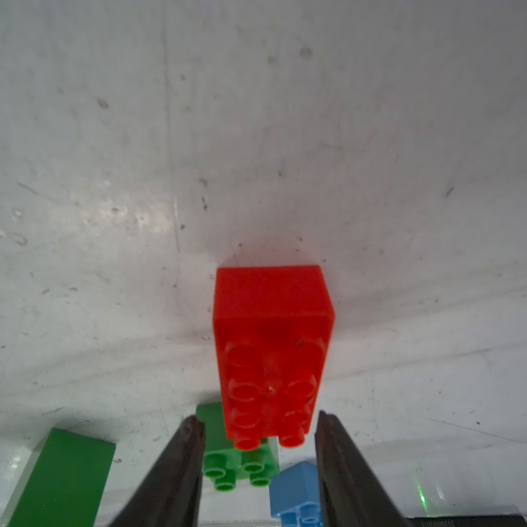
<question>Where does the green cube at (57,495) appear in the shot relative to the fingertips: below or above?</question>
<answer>below</answer>
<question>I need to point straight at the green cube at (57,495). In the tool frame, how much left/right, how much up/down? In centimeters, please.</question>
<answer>8.7 cm left, then 4.9 cm down</answer>
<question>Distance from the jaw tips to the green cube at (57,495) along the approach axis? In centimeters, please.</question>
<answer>0.7 cm</answer>
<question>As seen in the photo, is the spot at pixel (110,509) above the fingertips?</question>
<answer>no</answer>
